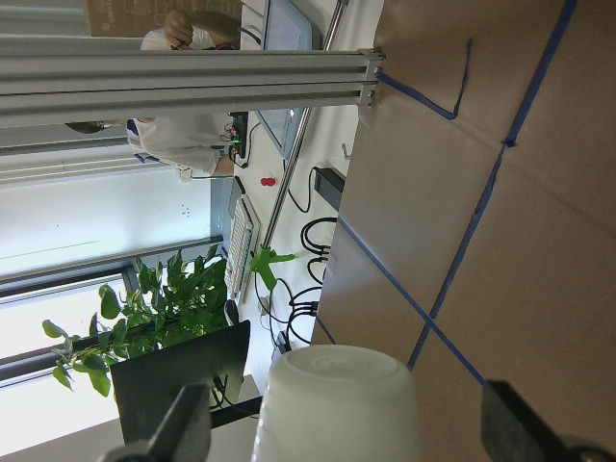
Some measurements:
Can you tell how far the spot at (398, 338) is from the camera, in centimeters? It's about 64.6 cm away.
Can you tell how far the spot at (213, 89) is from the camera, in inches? It's roughly 18.7 in from the lens.
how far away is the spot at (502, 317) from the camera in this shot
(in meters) The camera is 0.471 m from the spot at (502, 317).
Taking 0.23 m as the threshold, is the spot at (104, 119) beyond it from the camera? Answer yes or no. Yes
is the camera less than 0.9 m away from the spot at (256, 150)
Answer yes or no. No
